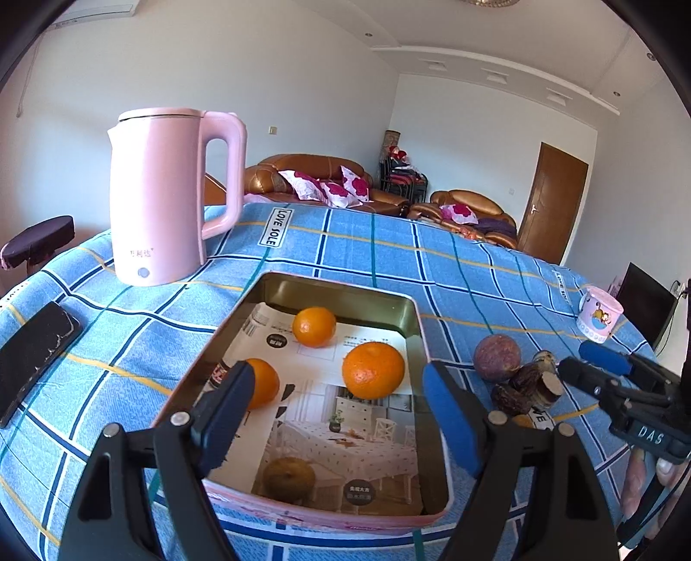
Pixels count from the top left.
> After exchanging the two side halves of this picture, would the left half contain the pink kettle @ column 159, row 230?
no
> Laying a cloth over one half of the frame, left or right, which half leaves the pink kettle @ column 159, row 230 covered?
left
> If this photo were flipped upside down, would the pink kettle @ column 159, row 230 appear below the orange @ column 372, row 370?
yes
